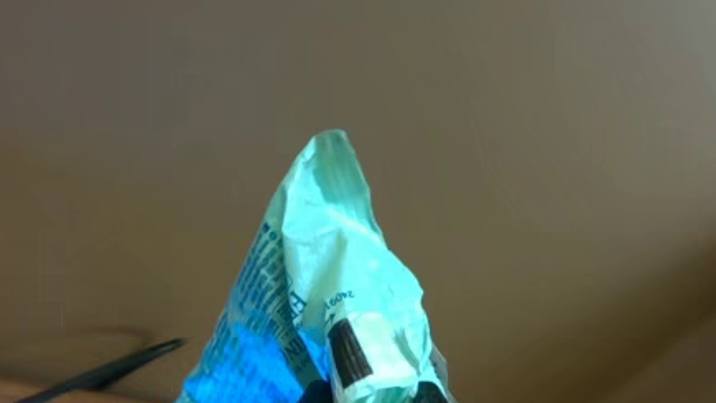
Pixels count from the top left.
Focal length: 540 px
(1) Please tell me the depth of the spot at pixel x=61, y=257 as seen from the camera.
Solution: 24.6 cm
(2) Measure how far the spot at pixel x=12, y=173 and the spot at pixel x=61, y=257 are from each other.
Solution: 5.0 cm
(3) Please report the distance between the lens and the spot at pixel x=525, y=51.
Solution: 26.9 cm
